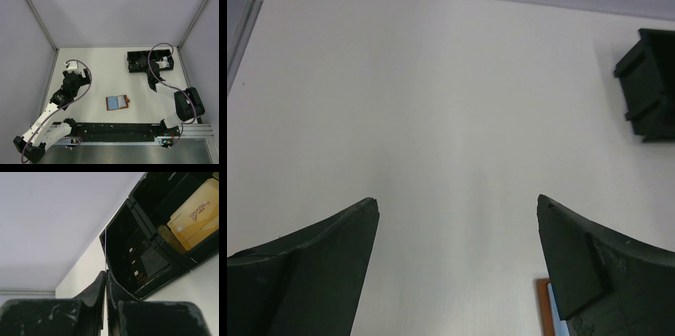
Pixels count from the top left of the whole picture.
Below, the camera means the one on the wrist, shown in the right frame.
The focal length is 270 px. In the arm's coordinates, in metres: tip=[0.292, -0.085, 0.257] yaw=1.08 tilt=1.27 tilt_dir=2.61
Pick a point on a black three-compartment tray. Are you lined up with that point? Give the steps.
Black three-compartment tray: at (650, 84)
Going straight down, the gripper lands at: (435, 251)
Gap right in the image ≈ 0.325 m
Gap up in the image ≈ 0.246 m
Image right, in the arm's axes = (cos(yaw), sin(yaw)) = (cos(1.08), sin(1.08)) = (0.471, 0.882)
Image up, in the arm's axes = (-sin(yaw), cos(yaw)) = (-0.882, 0.471)
Move = gap right × image right + gap up × image up = 0.325 × (0.471, 0.882) + 0.246 × (-0.882, 0.471) = (-0.064, 0.403) m
Target = tip + move = (0.292, -0.085) + (-0.064, 0.403) = (0.228, 0.318) m
Length of the move = √((-0.064)² + 0.403²) = 0.408 m
Lined up (within 0.02 m)? 0.408 ≥ 0.02, so no
